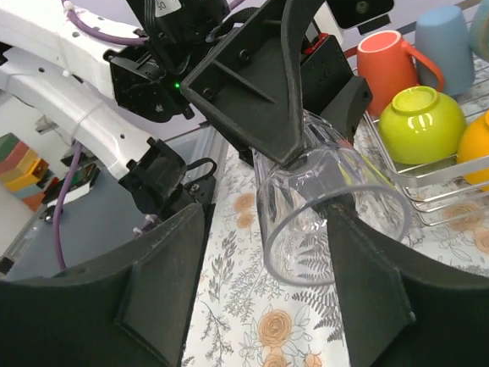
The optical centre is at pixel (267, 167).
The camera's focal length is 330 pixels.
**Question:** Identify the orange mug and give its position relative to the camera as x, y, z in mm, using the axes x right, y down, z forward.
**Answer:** [159, -134, 440]

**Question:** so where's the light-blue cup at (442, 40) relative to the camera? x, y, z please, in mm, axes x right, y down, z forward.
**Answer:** [226, -164, 424]

